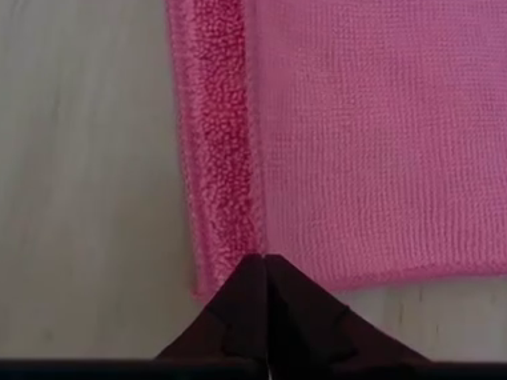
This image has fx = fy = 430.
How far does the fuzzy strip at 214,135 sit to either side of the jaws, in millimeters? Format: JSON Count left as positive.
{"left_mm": 14}
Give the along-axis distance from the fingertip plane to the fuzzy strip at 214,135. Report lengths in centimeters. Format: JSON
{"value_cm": 2.3}
